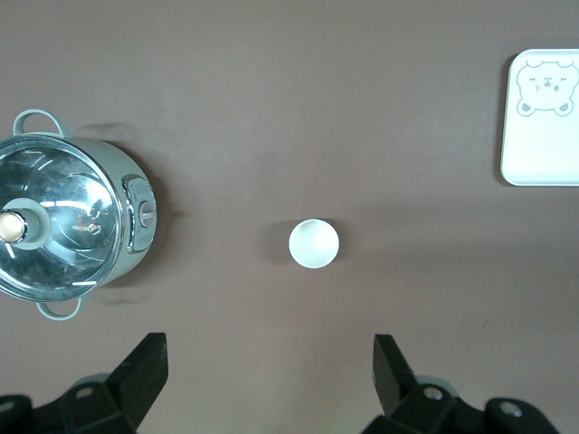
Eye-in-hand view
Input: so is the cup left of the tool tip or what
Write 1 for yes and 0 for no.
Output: 0
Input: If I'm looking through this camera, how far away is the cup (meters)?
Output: 0.589
